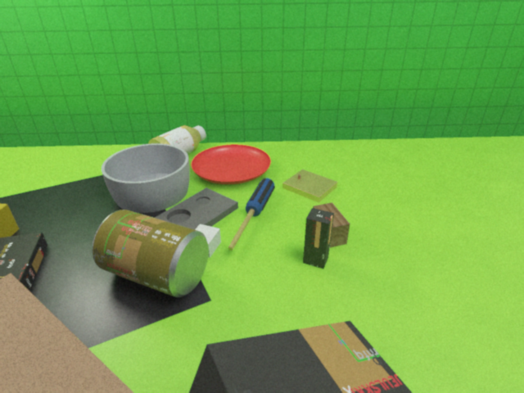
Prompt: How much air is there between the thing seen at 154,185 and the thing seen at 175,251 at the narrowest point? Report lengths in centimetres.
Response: 7

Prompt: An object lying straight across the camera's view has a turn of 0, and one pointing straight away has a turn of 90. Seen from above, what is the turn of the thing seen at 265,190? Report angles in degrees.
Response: 72

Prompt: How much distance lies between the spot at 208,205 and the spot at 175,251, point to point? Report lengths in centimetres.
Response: 18

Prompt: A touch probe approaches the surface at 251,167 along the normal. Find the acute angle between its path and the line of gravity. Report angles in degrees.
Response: 0

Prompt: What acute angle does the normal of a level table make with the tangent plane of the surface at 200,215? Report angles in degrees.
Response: 90

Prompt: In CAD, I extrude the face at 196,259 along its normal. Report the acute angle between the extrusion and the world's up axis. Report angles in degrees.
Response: 90

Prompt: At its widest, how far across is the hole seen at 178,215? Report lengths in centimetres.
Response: 3

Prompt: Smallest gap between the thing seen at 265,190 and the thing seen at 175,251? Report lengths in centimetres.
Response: 3

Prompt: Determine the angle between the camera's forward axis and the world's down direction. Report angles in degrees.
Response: 57

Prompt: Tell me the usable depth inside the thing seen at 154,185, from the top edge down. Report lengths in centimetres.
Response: 5

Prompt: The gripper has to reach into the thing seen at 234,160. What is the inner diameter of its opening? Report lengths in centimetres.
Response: 14

